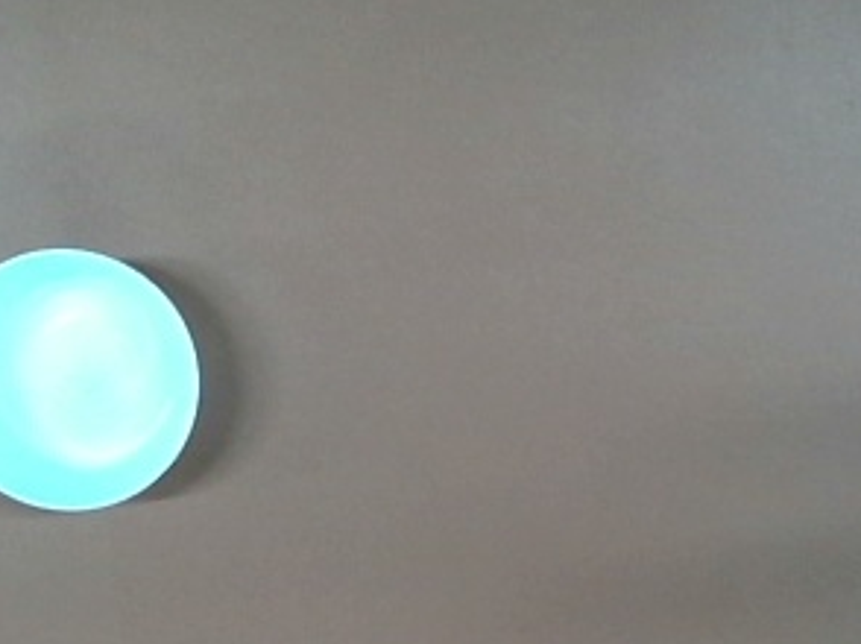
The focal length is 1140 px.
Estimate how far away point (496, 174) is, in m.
0.55
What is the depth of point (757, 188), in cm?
54.8
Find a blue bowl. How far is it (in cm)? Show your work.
Pixel: (65, 382)
Opposite edges: (67, 250), (67, 510)
Span in the image = 510 − 250 = 260 px
True span ≈ 12.3 cm
Depth = focal length × true span / span in the image = 1140 × 12.3 / 260 = 53.9 cm
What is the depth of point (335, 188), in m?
0.55
